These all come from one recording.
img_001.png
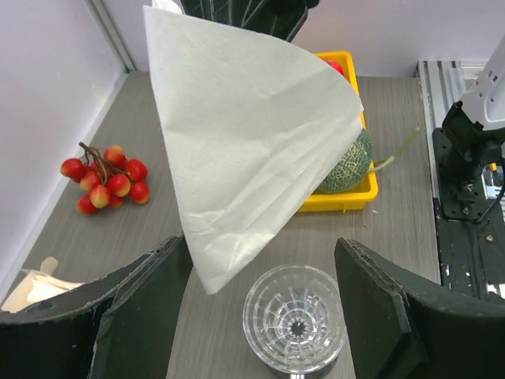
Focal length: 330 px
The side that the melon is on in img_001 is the right.
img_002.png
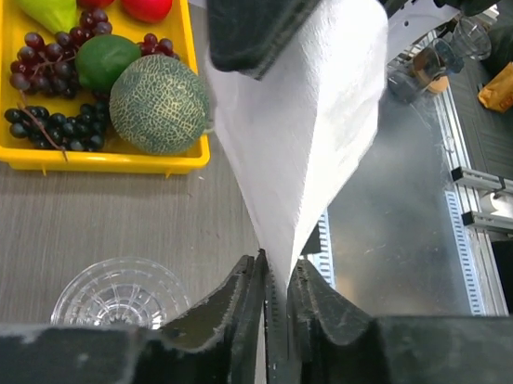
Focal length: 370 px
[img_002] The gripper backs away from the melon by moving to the right.
